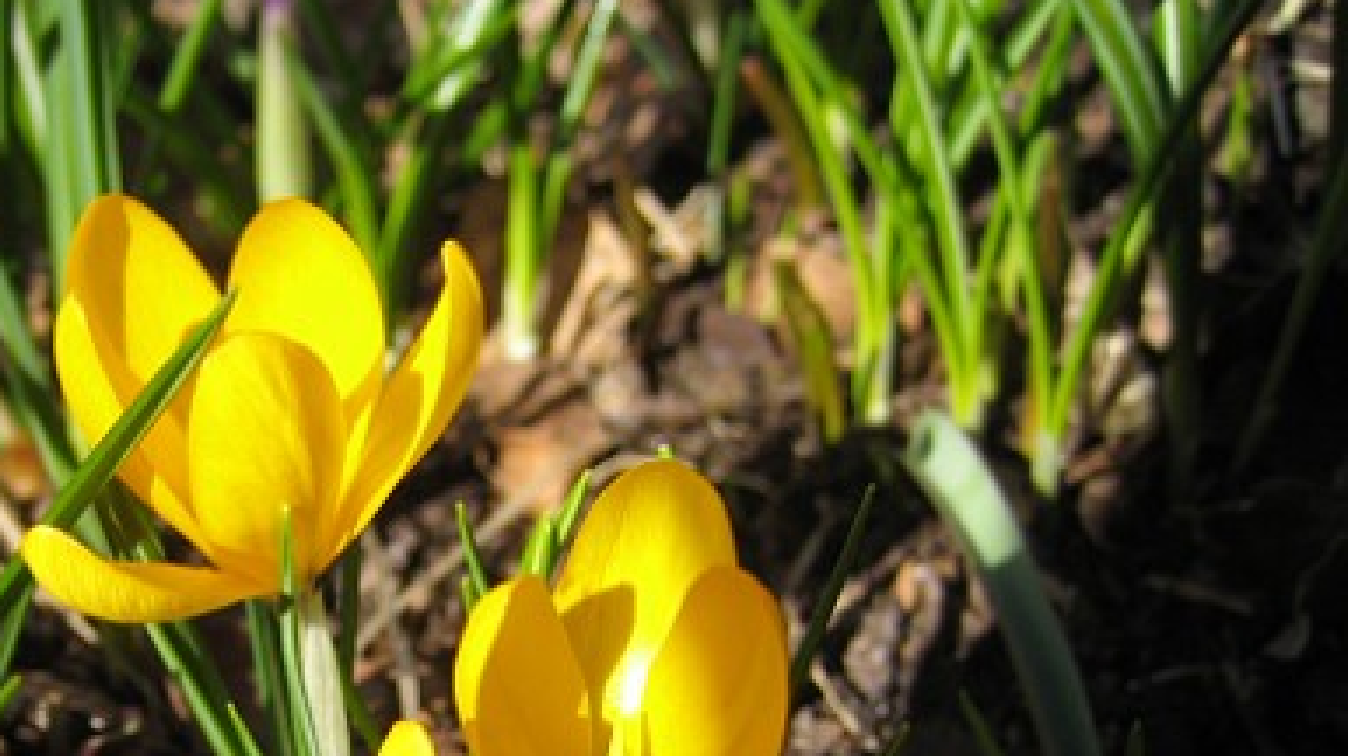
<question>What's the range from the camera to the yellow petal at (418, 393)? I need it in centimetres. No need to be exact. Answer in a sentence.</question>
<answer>Looking through the camera, the yellow petal at (418, 393) is about 28 centimetres away.</answer>
